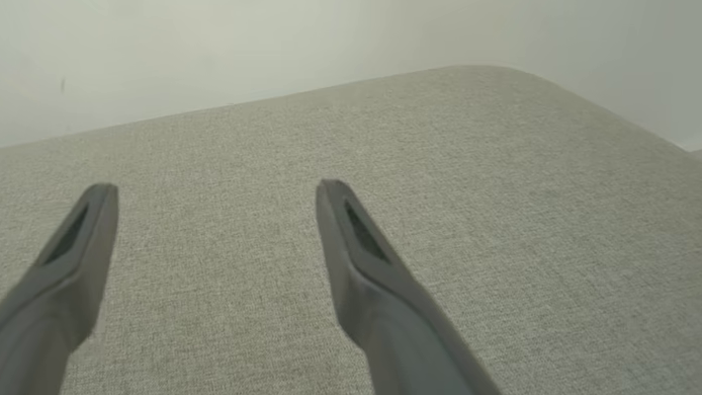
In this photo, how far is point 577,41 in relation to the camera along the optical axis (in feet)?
2.307

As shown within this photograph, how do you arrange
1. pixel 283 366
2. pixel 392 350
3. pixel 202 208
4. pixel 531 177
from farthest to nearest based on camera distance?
pixel 531 177 → pixel 202 208 → pixel 283 366 → pixel 392 350

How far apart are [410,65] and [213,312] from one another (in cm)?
49.6

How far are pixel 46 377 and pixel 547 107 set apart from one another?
42.1 cm

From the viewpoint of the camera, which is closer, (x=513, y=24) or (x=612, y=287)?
(x=612, y=287)

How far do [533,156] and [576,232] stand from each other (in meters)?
0.081

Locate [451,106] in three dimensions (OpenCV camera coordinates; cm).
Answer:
(7.8, -7.3, 42.4)

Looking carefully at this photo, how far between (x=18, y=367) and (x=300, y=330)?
0.171 meters

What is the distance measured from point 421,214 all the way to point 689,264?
0.122 metres

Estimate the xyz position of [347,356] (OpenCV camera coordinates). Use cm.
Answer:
(-0.2, 6.7, 21.7)

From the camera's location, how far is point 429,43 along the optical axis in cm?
64.5

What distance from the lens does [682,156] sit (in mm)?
355

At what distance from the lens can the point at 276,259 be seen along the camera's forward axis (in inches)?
10.23

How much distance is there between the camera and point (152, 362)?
0.208 meters

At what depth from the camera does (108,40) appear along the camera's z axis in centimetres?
52.3

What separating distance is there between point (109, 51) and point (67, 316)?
1.782 ft

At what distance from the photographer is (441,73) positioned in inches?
20.25

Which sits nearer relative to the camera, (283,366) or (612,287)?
(283,366)

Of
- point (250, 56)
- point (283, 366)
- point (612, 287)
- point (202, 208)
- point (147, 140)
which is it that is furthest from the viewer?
point (250, 56)

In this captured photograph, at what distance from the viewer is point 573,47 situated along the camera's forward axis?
0.706 meters

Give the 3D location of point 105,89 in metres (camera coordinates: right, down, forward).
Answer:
(-0.293, -0.131, 0.548)

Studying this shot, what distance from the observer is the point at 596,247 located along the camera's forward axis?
278mm

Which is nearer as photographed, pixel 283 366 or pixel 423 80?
pixel 283 366
